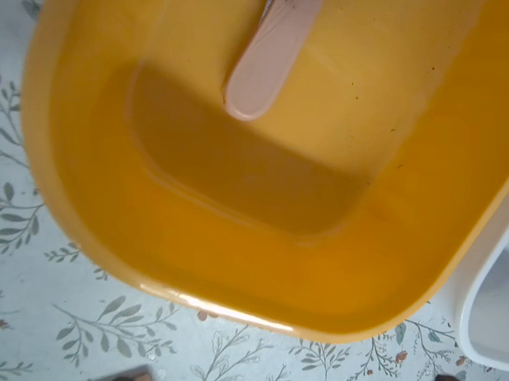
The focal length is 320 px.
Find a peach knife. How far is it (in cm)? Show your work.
Position in the image: (282, 33)
Edges: (264, 12), (308, 33)
Size in the image = √((308 - 264)² + (33 - 12)²) = 49 px
Actual size ≈ 2.0 cm
Distance = focal length × actual size / size in the image = 320 × 2.0 / 49 = 13.1 cm
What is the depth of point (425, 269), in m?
0.144
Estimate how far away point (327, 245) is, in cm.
18.2
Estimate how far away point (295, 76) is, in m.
0.151
